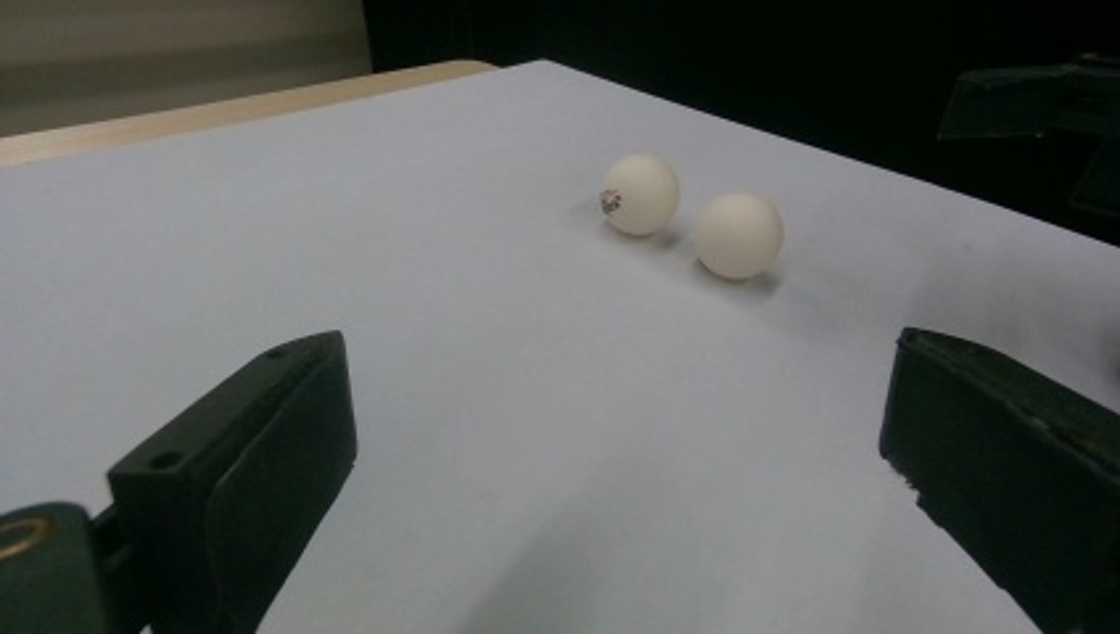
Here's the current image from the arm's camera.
<question>Could you tell me the width of the white ball near (640, 199), in centimetres? A rough figure will do.</question>
<answer>4</answer>
<question>Could you estimate how far the white ball near (640, 199) is from the camera, in centimetres? A rough figure will do.</question>
<answer>27</answer>
